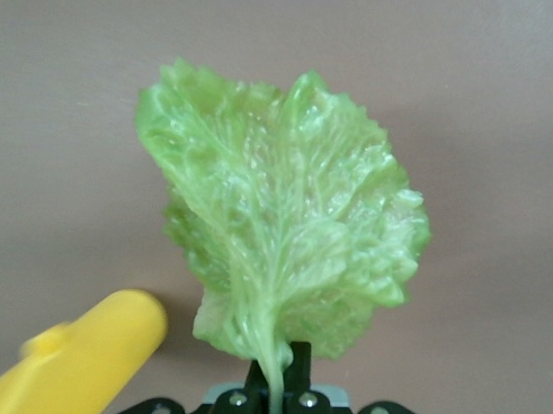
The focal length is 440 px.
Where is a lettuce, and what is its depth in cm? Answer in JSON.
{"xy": [297, 222], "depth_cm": 14.4}
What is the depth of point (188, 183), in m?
0.14
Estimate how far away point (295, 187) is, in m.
0.14
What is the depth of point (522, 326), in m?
0.27
